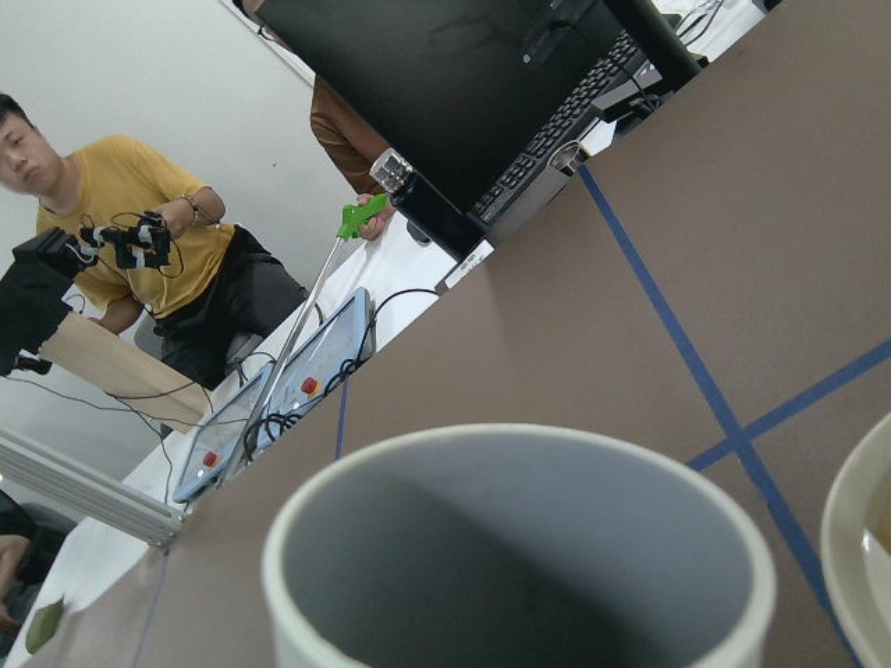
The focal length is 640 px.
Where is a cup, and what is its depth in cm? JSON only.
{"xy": [487, 546], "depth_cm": 16.2}
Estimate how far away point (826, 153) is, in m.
0.455
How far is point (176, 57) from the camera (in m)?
2.387
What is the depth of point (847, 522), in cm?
18.0
